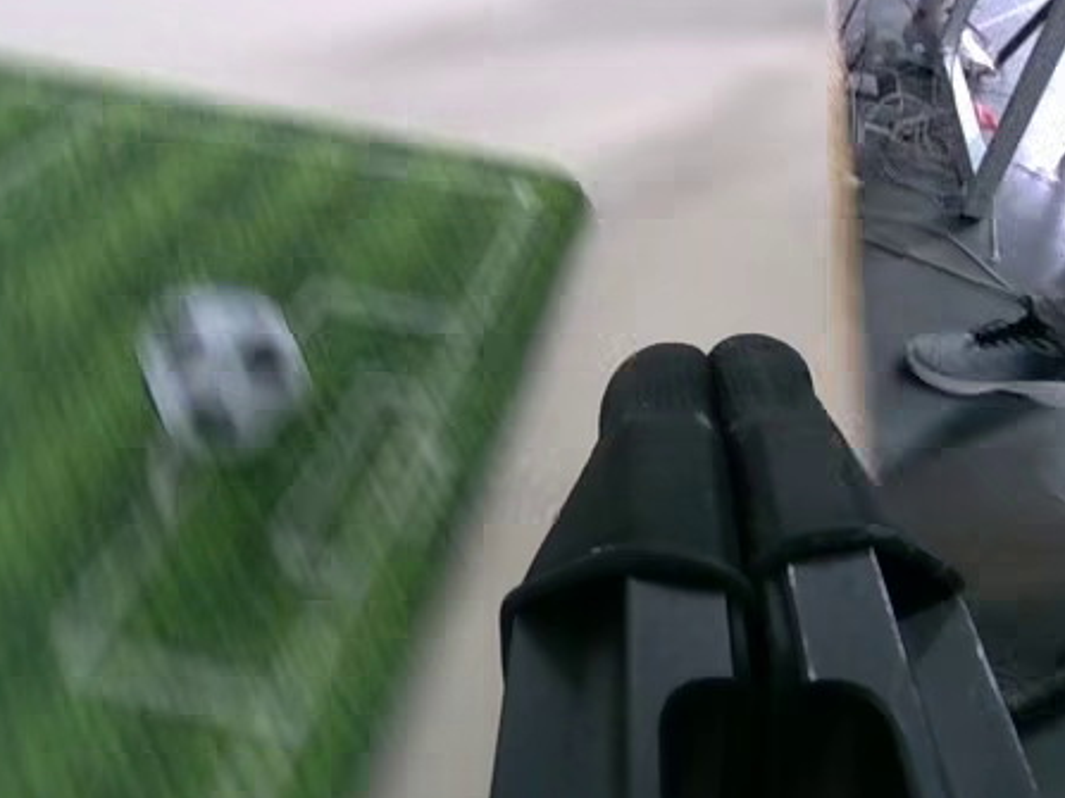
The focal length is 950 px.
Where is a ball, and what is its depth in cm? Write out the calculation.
Location: (220, 368)
Endpoints: (152, 396), (293, 339)
Span in pixels = sqrt((293 - 152)**2 + (396 - 339)**2) = 152 px
True span ~ 2.3 cm
Distance = focal length * true span / span in pixels = 950 * 2.3 / 152 = 14.4 cm
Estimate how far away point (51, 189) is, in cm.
19.1
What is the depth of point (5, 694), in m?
0.11
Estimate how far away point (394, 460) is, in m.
0.14
